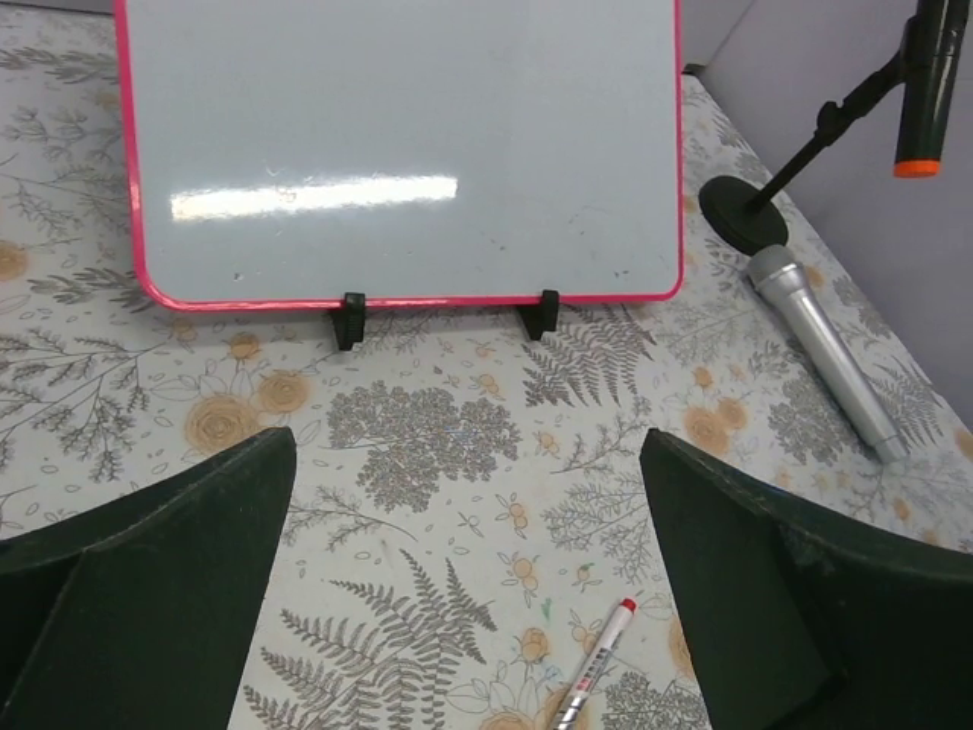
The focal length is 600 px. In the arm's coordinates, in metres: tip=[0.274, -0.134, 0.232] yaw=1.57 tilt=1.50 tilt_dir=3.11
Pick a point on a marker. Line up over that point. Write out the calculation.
Marker: pixel (596, 662)
Spot straight below the gripper: (317, 619)
Gap right in the image ≈ 0.167 m
Gap up in the image ≈ -0.010 m
Image right, in the arm's axes = (cos(yaw), sin(yaw)) = (cos(1.57), sin(1.57)) = (0.001, 1.000)
Image up, in the arm's axes = (-sin(yaw), cos(yaw)) = (-1.000, 0.001)
Move = gap right × image right + gap up × image up = 0.167 × (0.001, 1.000) + (-0.010) × (-1.000, 0.001) = (0.010, 0.167) m
Goal = tip + move = (0.274, -0.134) + (0.010, 0.167) = (0.284, 0.033) m
Length of the move = √(0.010² + 0.167²) = 0.167 m
Already lined up (within 0.02 m)? 0.167 ≥ 0.02, so no
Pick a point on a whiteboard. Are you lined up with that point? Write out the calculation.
Whiteboard: pixel (403, 152)
Spot straight below the gripper: (317, 619)
Gap right in the image ≈ -0.003 m
Gap up in the image ≈ 0.272 m
Image right, in the arm's axes = (cos(yaw), sin(yaw)) = (cos(1.57), sin(1.57)) = (0.001, 1.000)
Image up, in the arm's axes = (-sin(yaw), cos(yaw)) = (-1.000, 0.001)
Move = gap right × image right + gap up × image up = -0.003 × (0.001, 1.000) + 0.272 × (-1.000, 0.001) = (-0.272, -0.003) m
Goal = tip + move = (0.274, -0.134) + (-0.272, -0.003) = (0.002, -0.137) m
Length of the move = √((-0.272)² + (-0.003)²) = 0.272 m
Lined up (within 0.02 m)? 0.272 ≥ 0.02, so no
